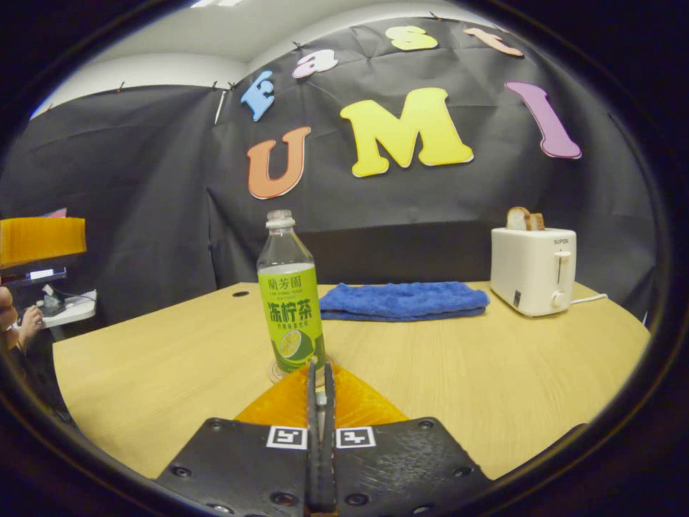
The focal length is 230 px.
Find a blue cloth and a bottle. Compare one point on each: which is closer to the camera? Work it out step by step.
Blue cloth: at (423, 300), depth ≈ 42.1 cm
Bottle: at (286, 271), depth ≈ 22.0 cm
Compare the depths: 22.0 < 42.1
Answer: bottle
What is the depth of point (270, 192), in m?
0.812
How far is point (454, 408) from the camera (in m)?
0.156
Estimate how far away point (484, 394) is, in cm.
15.9
